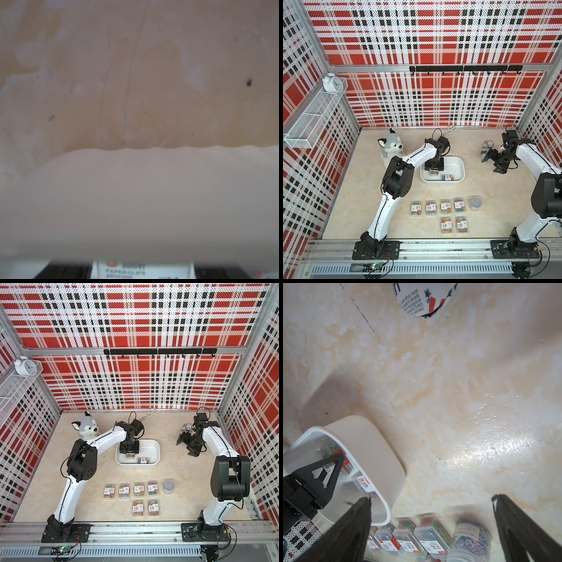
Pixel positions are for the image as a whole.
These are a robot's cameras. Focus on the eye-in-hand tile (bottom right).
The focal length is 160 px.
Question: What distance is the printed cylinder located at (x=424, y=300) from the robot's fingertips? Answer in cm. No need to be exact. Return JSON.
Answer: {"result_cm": 14}

